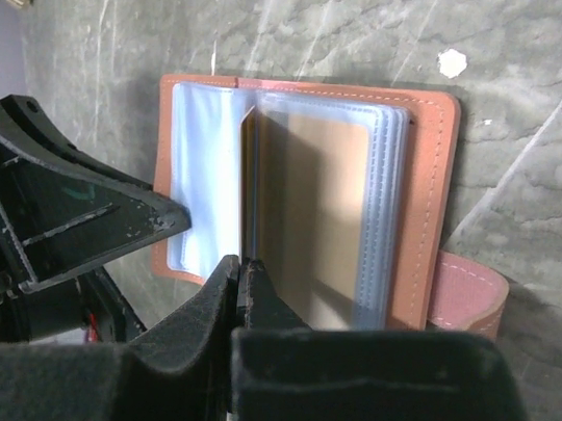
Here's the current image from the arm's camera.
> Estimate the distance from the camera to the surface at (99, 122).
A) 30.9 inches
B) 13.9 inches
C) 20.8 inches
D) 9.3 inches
B
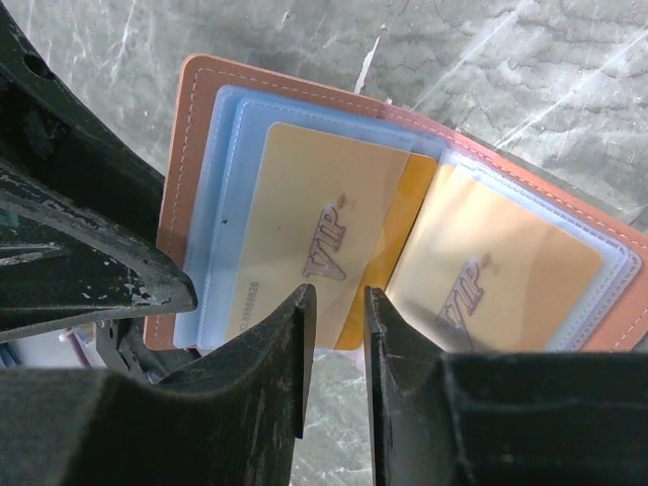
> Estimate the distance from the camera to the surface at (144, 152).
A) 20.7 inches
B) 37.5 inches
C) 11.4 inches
C
